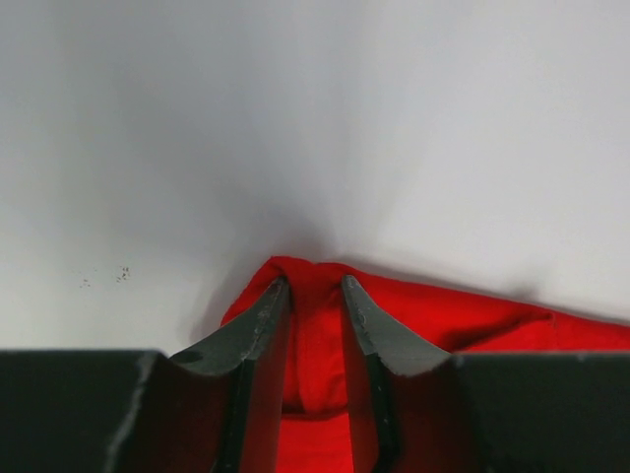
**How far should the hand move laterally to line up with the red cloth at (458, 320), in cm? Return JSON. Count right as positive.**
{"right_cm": 6.7}

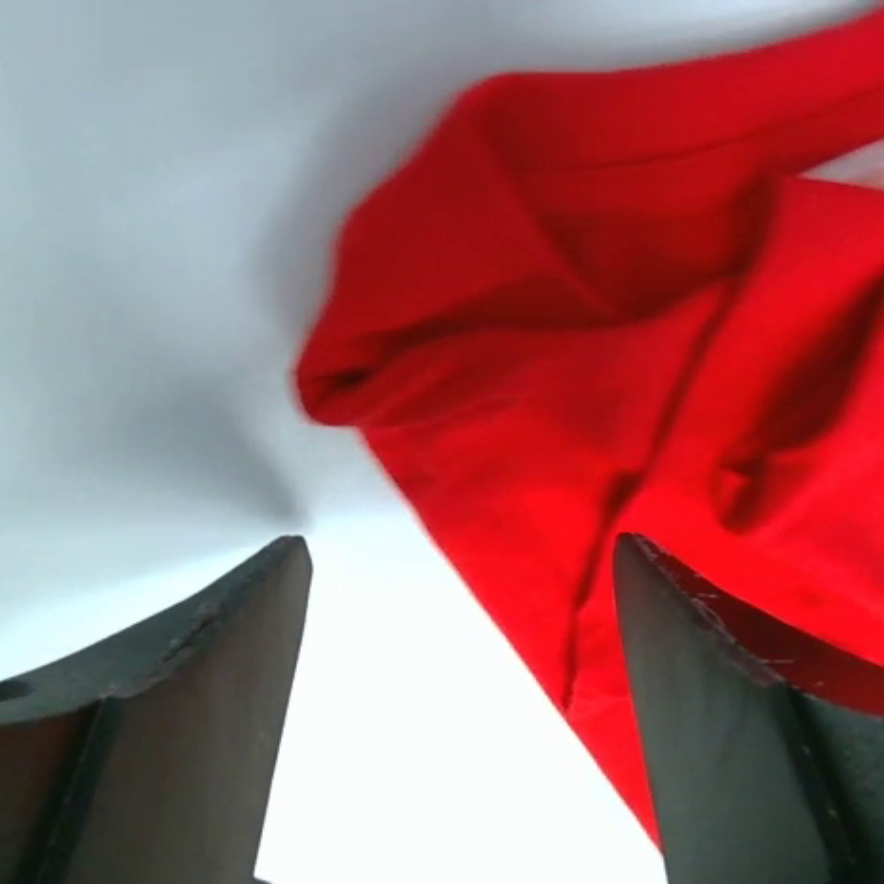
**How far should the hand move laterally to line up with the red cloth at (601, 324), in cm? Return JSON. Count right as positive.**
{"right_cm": 2.8}

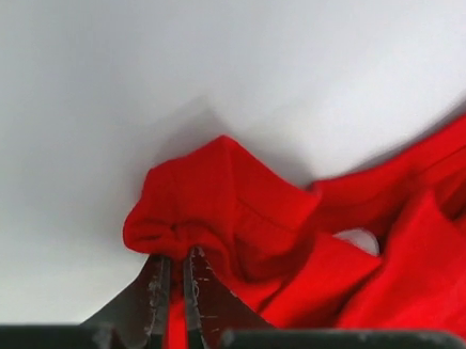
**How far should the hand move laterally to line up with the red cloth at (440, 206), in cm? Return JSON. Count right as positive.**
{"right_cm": 11.7}

